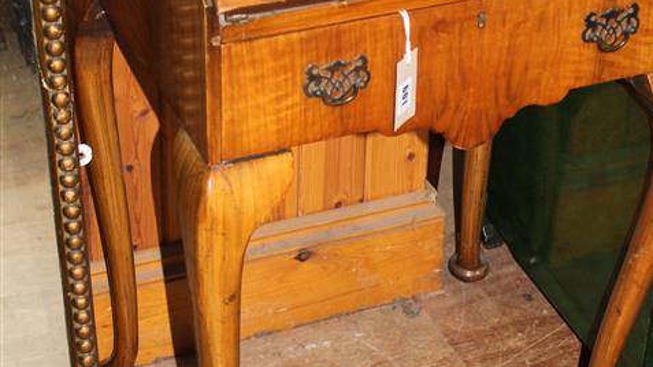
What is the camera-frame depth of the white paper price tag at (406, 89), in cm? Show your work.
Edges: (406, 53), (404, 126)
Actual span parallel to the image plane ≈ 8.7 cm
Span in pixels = √((406 - 404)² + (126 - 53)²) = 73 px
Focal length ≈ 1410 px
Depth = focal length · actual span / span in pixels = 1410 · 8.7 / 73 = 168.0 cm
